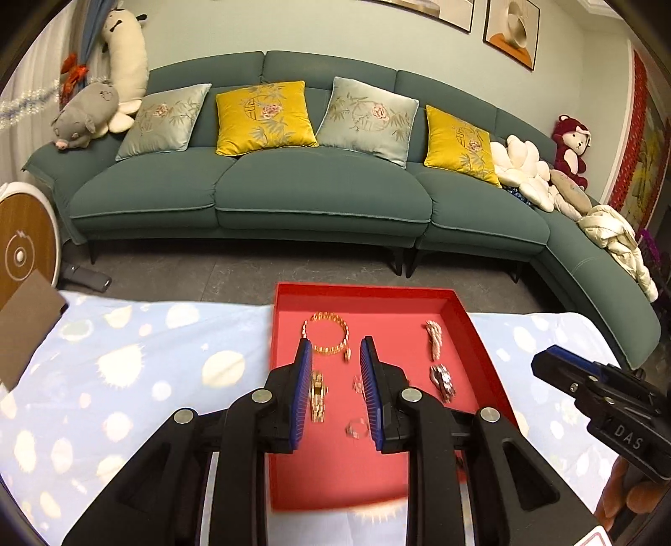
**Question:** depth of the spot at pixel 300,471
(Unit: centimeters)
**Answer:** 18.5

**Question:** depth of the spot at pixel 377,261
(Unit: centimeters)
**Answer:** 110.2

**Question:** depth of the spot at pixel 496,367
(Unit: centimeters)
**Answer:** 29.6

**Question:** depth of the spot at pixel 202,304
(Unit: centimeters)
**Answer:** 31.0

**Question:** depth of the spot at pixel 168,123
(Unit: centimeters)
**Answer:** 78.2

